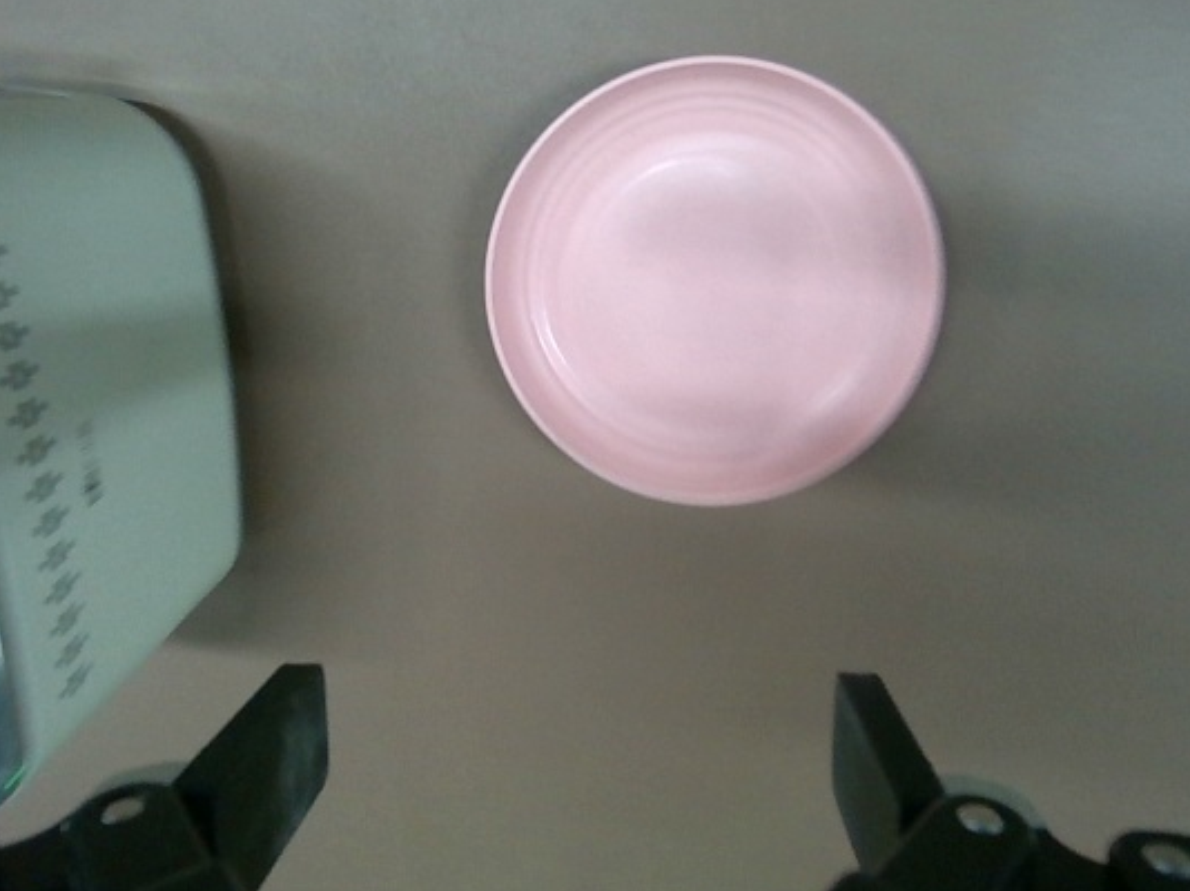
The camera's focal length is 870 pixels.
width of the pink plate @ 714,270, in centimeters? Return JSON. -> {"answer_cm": 20.4}
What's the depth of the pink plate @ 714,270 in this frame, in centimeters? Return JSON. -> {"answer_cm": 39.4}
